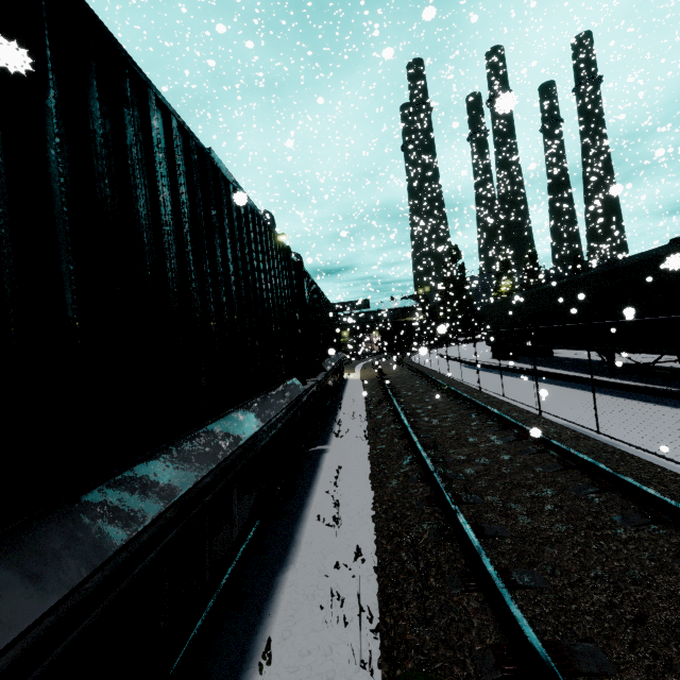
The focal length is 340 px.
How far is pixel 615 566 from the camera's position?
9.63 ft

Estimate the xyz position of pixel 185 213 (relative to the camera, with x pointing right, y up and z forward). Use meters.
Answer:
(-1.18, 0.97, 2.59)

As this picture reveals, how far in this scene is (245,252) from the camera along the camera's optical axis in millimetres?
3947

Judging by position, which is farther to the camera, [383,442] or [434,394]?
[434,394]

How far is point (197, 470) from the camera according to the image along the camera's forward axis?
80.0 inches

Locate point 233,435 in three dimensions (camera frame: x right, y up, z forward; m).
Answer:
(-0.84, -0.75, 2.67)

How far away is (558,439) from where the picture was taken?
242 inches

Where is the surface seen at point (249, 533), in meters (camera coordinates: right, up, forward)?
(-0.99, -2.12, 3.71)

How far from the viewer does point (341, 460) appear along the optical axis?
630 centimetres

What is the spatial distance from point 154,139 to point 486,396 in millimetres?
10904

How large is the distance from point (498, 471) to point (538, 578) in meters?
2.34

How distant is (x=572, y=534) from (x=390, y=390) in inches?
401

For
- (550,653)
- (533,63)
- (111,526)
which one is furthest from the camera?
(533,63)

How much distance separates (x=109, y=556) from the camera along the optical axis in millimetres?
1287

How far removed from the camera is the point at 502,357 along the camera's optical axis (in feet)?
68.4

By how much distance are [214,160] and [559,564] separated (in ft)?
16.1

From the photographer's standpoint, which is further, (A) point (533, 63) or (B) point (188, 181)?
(A) point (533, 63)

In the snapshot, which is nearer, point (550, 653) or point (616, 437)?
point (550, 653)

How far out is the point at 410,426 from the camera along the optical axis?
25.8 feet

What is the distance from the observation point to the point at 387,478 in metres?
5.38

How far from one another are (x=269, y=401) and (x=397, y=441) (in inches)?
158

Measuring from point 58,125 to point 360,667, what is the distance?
3.63m

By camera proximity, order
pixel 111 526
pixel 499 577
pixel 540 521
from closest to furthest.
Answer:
pixel 111 526 → pixel 499 577 → pixel 540 521
